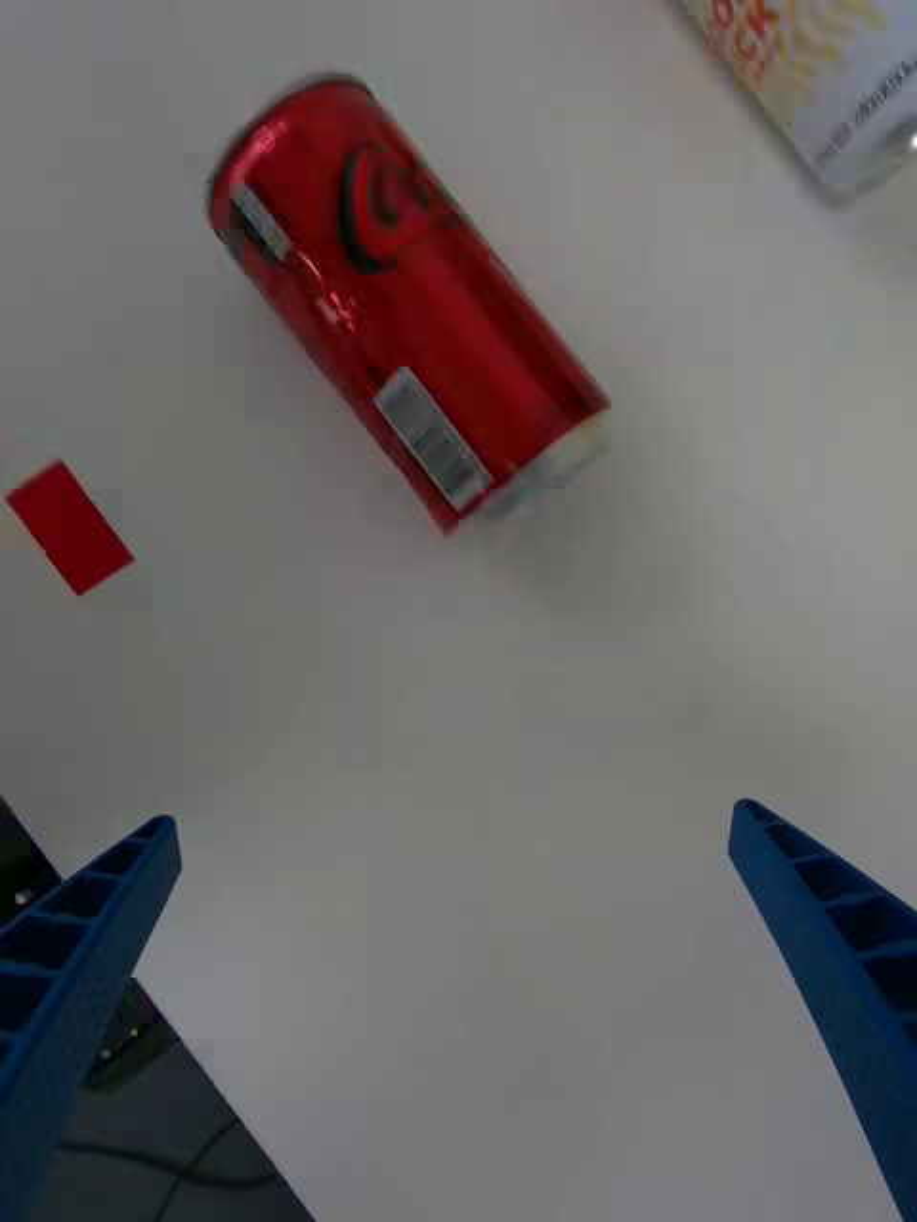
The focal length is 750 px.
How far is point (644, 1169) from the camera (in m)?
0.21
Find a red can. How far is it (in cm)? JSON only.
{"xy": [405, 327], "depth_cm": 16.4}
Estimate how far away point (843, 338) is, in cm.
22.3
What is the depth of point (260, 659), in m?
0.21
